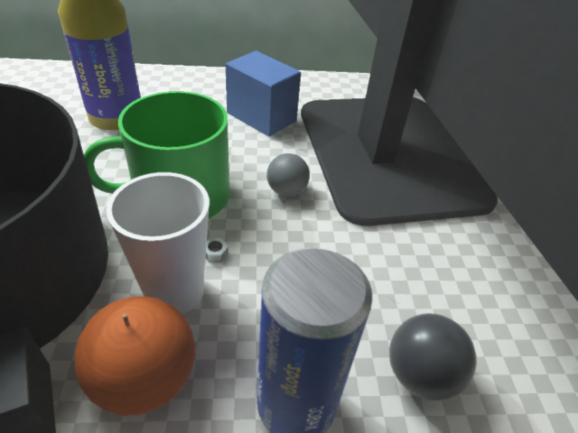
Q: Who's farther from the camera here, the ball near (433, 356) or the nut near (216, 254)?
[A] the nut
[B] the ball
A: A
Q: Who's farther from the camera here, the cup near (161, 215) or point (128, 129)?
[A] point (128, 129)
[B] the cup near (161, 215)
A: A
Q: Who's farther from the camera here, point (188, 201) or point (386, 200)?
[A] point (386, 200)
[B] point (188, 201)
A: A
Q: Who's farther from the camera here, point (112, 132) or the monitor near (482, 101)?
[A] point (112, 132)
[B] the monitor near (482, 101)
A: A
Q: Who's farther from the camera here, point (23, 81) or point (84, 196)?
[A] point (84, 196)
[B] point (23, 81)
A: B
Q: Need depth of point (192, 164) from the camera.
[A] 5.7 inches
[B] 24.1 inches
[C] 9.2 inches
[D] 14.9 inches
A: D
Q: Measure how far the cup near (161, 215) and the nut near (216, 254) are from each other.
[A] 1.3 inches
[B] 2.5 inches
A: B
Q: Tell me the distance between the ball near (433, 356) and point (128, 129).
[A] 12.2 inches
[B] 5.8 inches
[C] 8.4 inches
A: A
